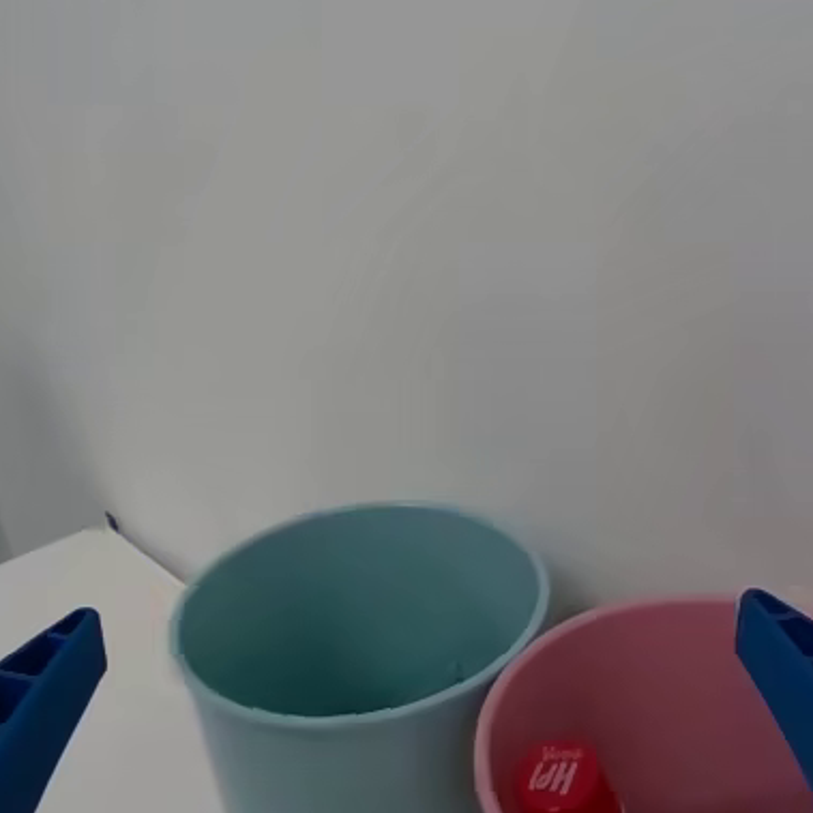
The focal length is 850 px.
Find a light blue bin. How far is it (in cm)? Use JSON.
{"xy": [340, 696], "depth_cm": 46.0}
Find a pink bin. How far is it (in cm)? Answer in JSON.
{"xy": [670, 711], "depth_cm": 34.6}
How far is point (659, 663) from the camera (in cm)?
34.1
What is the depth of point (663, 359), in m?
0.342
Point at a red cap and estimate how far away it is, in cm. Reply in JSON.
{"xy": [565, 801], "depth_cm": 27.2}
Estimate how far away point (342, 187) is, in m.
0.461
